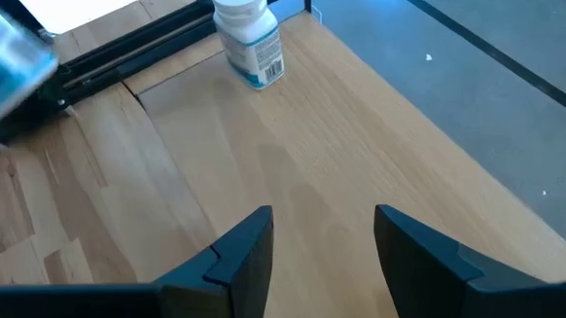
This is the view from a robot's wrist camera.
<question>How do the spot at pixel (173, 265) and the spot at pixel (314, 103) compare, which is closer to the camera?</question>
<answer>spot at pixel (314, 103)</answer>
<question>How much distance separates the camera from the spot at pixel (410, 244) (inches)? No need to be exact.</question>
<answer>3</answer>
<question>Is it the case that the spot at pixel (256, 108) lies farther from the camera than the spot at pixel (360, 53)? Return a boolean.</question>
<answer>False</answer>
<question>Estimate how far the spot at pixel (314, 103) lies from the spot at pixel (173, 265) in the physical scene. I need it in inches. No need to be exact.</question>
<answer>10</answer>
<question>Could you tell me how far apart the spot at pixel (470, 78) and the spot at pixel (360, 53) really are (inches)? No need to be exact.</question>
<answer>22</answer>
<question>What depth does the camera see the spot at pixel (37, 214) at (inches)? No need to be exact.</question>
<answer>17</answer>
<question>How far is the spot at pixel (256, 108) from the spot at pixel (37, 214) (inches)? No need to be exact.</question>
<answer>14</answer>
<question>Is distance camera to the spot at pixel (470, 78) smaller than 90 inches? Return a boolean.</question>
<answer>True</answer>
